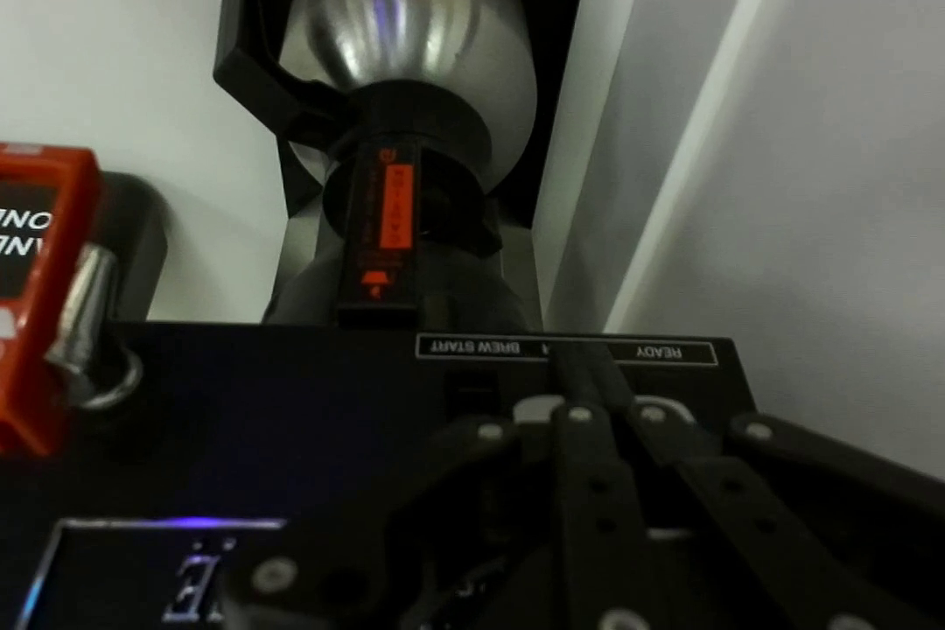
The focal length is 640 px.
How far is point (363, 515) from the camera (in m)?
0.097
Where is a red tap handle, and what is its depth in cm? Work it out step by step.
Position in the image: (2, 388)
Endpoints: (3, 451), (27, 144)
Size in pixels = √((27 - 3)² + (451 - 144)²) = 308 px
Actual size ≈ 6.6 cm
Distance = focal length × actual size / size in pixels = 640 × 6.6 / 308 = 13.7 cm
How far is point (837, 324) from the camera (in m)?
0.254
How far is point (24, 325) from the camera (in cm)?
12.9
